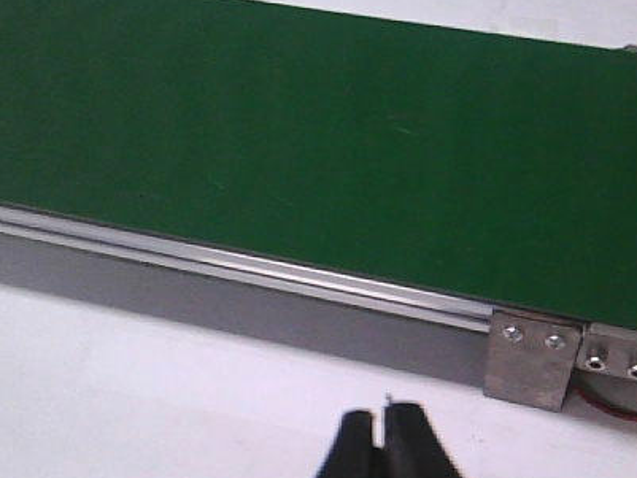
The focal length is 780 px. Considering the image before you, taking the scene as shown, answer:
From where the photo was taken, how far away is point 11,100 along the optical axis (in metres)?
0.376

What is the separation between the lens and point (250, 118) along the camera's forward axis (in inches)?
13.92

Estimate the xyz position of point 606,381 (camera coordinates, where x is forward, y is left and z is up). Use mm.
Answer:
(331, -125, -62)

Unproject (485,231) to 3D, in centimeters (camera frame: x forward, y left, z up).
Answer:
(30.4, -6.6, 0.3)

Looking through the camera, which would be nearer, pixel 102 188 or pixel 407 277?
pixel 407 277

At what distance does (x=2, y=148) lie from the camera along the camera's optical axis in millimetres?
357

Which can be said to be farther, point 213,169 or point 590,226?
point 213,169

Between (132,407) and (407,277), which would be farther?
(132,407)

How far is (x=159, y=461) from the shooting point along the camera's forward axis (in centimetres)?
33.7

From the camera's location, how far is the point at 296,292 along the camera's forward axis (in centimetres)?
31.4

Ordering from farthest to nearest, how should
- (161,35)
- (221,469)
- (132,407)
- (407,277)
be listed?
(161,35) > (132,407) > (221,469) > (407,277)

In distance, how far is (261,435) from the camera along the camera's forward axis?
0.339 metres

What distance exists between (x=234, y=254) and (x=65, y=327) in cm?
11.7

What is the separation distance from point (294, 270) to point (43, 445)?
139mm

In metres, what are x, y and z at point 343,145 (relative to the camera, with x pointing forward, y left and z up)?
(0.338, -0.011, 0.040)

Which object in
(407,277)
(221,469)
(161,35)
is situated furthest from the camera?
(161,35)

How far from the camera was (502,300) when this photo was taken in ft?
0.937

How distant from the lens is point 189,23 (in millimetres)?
396

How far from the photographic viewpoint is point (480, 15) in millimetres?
488

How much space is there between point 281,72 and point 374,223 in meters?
0.099

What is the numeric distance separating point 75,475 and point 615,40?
377 mm

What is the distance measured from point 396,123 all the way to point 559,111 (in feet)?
0.235

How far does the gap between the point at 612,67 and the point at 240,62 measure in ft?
0.563
